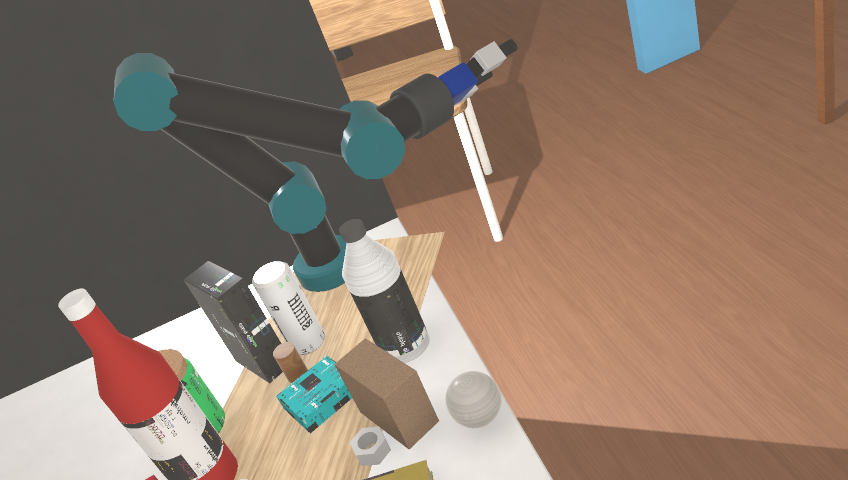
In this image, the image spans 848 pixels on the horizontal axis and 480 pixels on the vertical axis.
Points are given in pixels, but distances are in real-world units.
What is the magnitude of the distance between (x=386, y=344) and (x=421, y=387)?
0.128 meters

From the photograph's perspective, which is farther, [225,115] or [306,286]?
[306,286]

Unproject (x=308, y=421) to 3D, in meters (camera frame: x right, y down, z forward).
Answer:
(-0.141, 0.222, 0.948)

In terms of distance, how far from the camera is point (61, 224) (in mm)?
1257

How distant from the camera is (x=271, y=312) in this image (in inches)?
40.72

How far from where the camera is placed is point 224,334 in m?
1.059

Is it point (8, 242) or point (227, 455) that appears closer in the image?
point (227, 455)

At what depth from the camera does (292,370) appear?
1026 millimetres

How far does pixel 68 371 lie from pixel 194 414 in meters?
0.461

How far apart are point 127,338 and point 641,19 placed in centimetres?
230.2

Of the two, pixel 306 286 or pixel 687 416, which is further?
pixel 687 416

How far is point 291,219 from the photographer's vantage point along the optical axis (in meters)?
1.109

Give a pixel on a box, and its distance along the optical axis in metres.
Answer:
(315, 395), 0.967 metres

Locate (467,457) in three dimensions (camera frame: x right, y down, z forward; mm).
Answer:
(48, 240, 854)

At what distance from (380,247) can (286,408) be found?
24.3cm

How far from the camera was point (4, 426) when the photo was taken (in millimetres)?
1168

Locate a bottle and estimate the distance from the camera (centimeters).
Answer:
(150, 399), 82.9 centimeters

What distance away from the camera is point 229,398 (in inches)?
41.60

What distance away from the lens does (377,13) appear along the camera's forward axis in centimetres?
227.7
